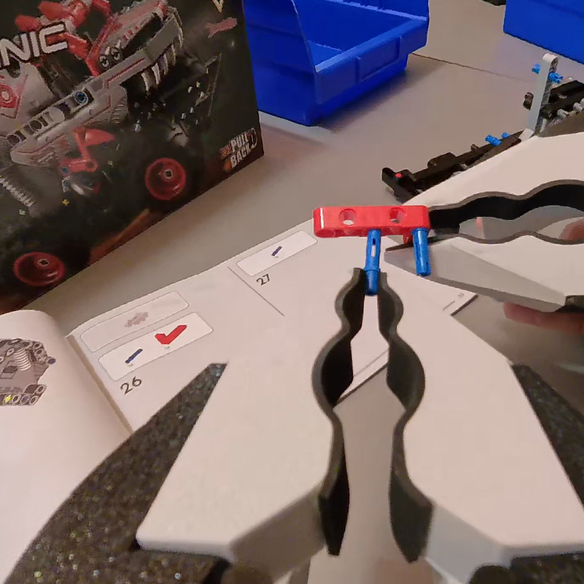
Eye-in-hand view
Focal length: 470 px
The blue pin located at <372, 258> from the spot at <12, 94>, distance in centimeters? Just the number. 20.3
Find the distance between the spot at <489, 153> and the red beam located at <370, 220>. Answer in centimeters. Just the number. 22.8
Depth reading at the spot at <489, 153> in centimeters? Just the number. 33.2
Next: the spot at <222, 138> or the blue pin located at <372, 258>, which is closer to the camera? blue pin located at <372, 258>
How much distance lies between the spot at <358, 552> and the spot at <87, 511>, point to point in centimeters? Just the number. 13.6
